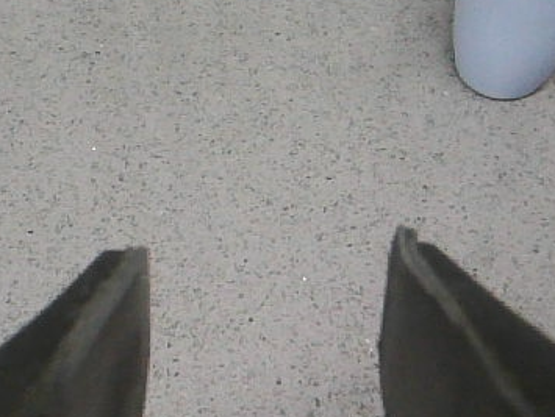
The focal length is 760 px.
Query: Compare the depth of the spot at x=438, y=322 and the spot at x=280, y=55. Which is farther?
Result: The spot at x=280, y=55 is further.
Query: The spot at x=255, y=277: more than 70 cm from the lens or not?
Result: No.
Query: Report the depth value at the spot at x=55, y=200.
Result: Around 42.4 cm.
Query: Depth difference? the spot at x=286, y=192 vs. the spot at x=89, y=274.
Result: Estimated 31.8 cm.
Query: Depth of the spot at x=352, y=236 from the viewer?
Result: Close to 41.2 cm.
Query: How far off is the spot at x=352, y=236 from the spot at x=55, y=200?
Result: Straight line: 16.4 cm.
